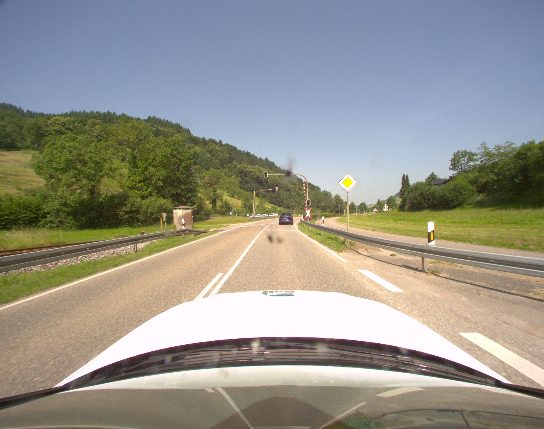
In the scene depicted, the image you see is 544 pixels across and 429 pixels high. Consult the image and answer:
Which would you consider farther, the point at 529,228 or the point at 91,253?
the point at 529,228

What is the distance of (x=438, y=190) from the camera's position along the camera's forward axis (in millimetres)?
72314

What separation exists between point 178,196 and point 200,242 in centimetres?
3938

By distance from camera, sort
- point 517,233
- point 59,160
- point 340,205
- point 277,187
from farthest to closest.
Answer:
point 340,205 > point 277,187 > point 59,160 > point 517,233

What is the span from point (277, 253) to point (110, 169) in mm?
30389

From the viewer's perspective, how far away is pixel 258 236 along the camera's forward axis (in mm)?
13503

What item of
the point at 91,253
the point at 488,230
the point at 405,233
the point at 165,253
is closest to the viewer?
the point at 91,253

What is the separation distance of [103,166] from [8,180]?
92129 mm

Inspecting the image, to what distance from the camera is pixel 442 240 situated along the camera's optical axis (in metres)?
9.41

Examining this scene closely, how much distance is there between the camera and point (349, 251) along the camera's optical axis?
784cm

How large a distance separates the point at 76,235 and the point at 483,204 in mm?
84374

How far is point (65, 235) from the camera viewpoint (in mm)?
19337

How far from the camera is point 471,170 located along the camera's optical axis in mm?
73361

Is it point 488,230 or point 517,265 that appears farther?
point 488,230

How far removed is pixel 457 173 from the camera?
75.0 metres

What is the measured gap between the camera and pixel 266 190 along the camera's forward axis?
39.4m

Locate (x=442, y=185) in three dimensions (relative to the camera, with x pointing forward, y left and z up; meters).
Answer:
(72.93, -59.68, 9.73)

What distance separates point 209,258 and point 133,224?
30.3 meters

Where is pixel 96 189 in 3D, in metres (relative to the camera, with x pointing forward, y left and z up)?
(28.26, 24.97, 3.21)

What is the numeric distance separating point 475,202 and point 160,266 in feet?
260

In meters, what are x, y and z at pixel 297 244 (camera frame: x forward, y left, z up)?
(10.03, -1.07, -1.54)

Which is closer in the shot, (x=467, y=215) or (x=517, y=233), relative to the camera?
(x=517, y=233)

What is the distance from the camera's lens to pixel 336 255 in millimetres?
7450
